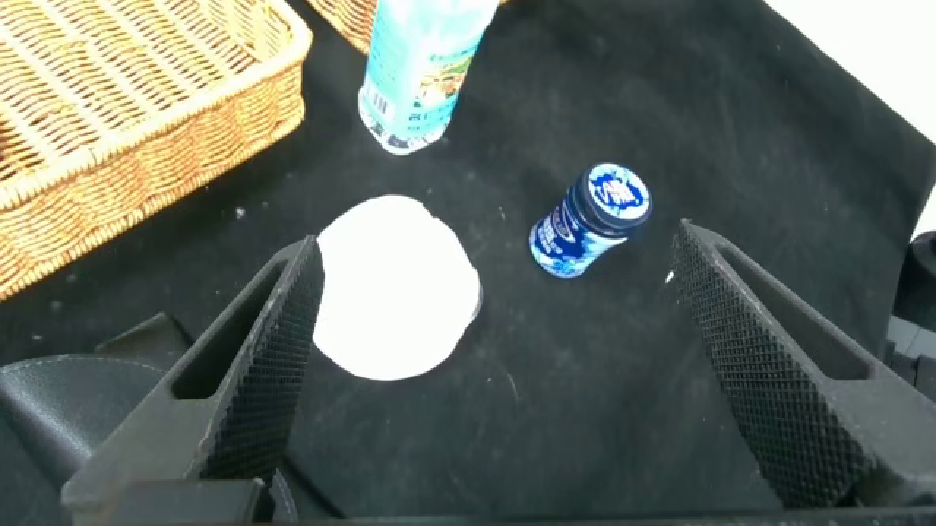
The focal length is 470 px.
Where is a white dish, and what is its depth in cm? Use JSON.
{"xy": [397, 288], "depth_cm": 27.2}
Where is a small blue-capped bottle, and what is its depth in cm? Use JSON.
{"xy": [593, 222], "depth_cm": 28.2}
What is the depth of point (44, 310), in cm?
23.3
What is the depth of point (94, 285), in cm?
24.5
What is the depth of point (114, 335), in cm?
23.9
